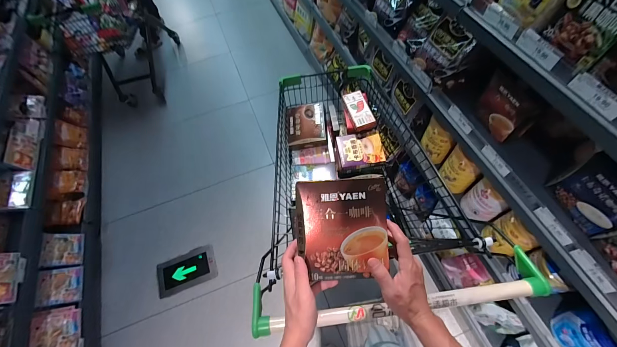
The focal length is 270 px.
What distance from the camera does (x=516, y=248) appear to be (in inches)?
20.85

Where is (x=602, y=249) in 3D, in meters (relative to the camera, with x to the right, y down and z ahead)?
(0.723, 0.188, 0.672)

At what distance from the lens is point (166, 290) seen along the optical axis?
1441mm

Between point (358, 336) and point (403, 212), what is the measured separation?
621 mm

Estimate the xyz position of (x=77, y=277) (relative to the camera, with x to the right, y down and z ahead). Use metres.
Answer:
(-1.140, 0.515, 1.347)

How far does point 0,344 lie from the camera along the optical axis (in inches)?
38.75

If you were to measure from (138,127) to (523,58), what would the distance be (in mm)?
2245

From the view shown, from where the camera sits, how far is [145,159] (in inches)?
74.54

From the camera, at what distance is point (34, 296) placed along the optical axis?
1215 mm

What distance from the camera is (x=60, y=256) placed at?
4.475 feet

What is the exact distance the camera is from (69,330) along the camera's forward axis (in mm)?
1220

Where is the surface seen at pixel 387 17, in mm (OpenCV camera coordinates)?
(327, -649, 1134)

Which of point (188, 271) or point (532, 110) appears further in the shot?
point (188, 271)

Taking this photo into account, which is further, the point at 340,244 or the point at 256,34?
the point at 256,34

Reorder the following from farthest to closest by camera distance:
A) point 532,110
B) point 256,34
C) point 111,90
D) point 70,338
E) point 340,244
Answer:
1. point 256,34
2. point 111,90
3. point 70,338
4. point 532,110
5. point 340,244

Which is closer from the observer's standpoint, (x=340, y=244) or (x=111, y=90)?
(x=340, y=244)

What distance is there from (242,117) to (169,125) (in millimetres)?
559

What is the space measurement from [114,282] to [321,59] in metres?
1.90

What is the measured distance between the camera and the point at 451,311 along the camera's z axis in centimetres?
125.9

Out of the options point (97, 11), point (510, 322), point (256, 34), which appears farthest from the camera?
point (256, 34)

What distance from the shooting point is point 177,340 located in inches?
53.52

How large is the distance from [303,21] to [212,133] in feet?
3.75

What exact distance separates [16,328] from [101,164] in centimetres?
110.3
